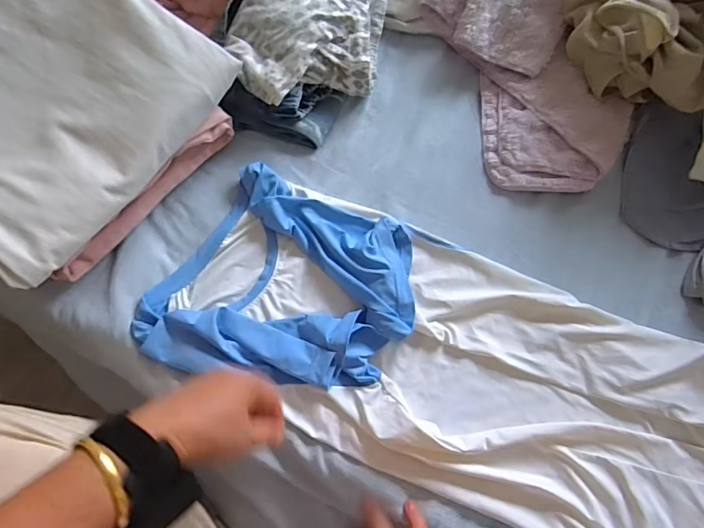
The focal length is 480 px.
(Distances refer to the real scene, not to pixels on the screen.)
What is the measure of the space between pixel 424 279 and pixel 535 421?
192mm

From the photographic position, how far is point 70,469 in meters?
0.322

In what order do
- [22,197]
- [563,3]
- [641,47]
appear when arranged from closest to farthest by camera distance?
1. [22,197]
2. [641,47]
3. [563,3]

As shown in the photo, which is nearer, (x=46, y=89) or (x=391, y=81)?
(x=46, y=89)

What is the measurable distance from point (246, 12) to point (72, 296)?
0.375 metres

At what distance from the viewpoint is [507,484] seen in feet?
1.619

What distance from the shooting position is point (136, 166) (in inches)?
19.22

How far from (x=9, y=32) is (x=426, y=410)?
568 mm

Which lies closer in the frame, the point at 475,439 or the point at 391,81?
the point at 475,439

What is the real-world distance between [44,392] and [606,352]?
90.4cm

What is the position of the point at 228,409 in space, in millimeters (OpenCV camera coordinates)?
(-93, 111, 392)

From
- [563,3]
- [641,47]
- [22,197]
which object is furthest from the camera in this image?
[563,3]

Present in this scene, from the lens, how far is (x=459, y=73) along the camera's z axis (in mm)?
633

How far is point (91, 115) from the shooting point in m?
0.491

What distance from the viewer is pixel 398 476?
1.648 feet

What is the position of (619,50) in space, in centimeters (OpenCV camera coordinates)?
(32.8, -26.0, 54.4)

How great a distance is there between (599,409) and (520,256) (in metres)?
0.189

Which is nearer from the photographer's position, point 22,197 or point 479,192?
point 22,197

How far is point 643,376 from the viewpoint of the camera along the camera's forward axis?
0.507 m

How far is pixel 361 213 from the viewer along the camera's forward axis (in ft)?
1.879

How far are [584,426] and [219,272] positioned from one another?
16.90 inches

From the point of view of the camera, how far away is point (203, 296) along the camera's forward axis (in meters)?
0.547

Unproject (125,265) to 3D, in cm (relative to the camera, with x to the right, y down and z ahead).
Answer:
(-24.4, -0.1, 54.9)
